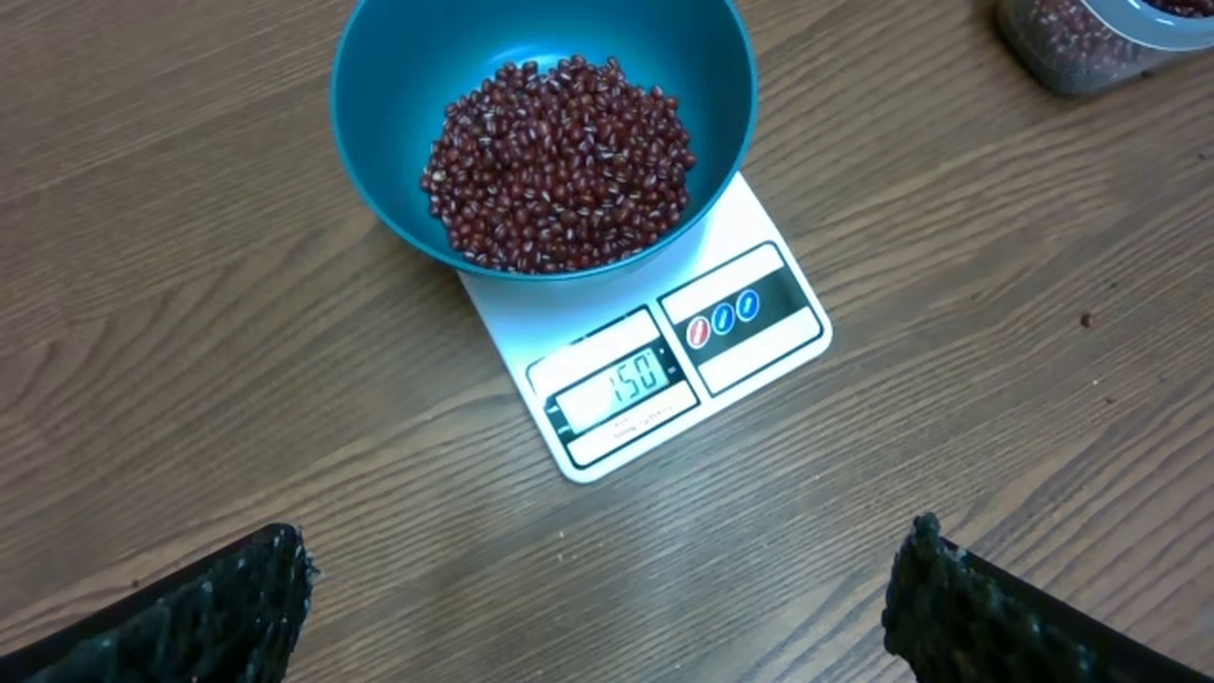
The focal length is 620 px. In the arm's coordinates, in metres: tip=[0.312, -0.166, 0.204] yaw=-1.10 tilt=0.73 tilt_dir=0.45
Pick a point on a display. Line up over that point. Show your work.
Display: pixel (630, 380)
Going straight down, the gripper lands at: (596, 531)
Gap right in the picture ≈ 0.015 m
Gap up in the picture ≈ 0.071 m
Picture right, in the arm's axes = (cos(yaw), sin(yaw)) = (cos(-1.10), sin(-1.10)) = (0.454, -0.891)
Picture up, in the arm's axes = (-sin(yaw), cos(yaw)) = (0.891, 0.454)
Move = gap right * picture right + gap up * picture up = 0.015 * (0.454, -0.891) + 0.071 * (0.891, 0.454) = (0.070, 0.019) m
Goal = tip + move = (0.312, -0.166) + (0.070, 0.019) = (0.382, -0.147) m
Length of the move = sqrt(0.070^2 + 0.019^2) = 0.073 m
Lined up before moving (within 0.02 m)? 0.073 >= 0.02, so no
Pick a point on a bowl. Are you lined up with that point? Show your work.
Bowl: pixel (423, 48)
Going straight down, the gripper lands at: (596, 531)
Gap right in the picture ≈ -0.084 m
Gap up in the picture ≈ 0.212 m
Picture right, in the arm's axes = (cos(yaw), sin(yaw)) = (cos(-1.10), sin(-1.10)) = (0.454, -0.891)
Picture up, in the arm's axes = (-sin(yaw), cos(yaw)) = (0.891, 0.454)
Move = gap right * picture right + gap up * picture up = -0.084 * (0.454, -0.891) + 0.212 * (0.891, 0.454) = (0.151, 0.171) m
Goal = tip + move = (0.312, -0.166) + (0.151, 0.171) = (0.463, 0.005) m
Length of the move = sqrt(0.151^2 + 0.171^2) = 0.228 m
Lined up (within 0.02 m)? 0.228 >= 0.02, so no
